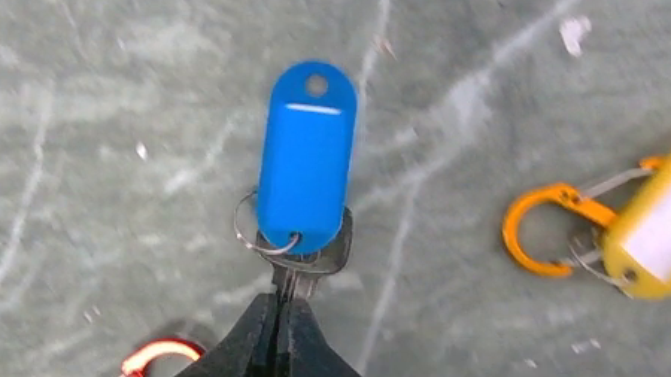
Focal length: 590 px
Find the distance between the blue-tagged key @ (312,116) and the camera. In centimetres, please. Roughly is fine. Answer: Estimated at 14 cm.
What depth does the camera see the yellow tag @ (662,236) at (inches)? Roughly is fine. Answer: Looks like 6 in.
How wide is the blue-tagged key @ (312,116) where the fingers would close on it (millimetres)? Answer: 21 mm, roughly.
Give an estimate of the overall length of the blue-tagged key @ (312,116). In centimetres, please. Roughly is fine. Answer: Maybe 5 cm.
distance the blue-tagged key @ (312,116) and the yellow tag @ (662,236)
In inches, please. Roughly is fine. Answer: 4 in
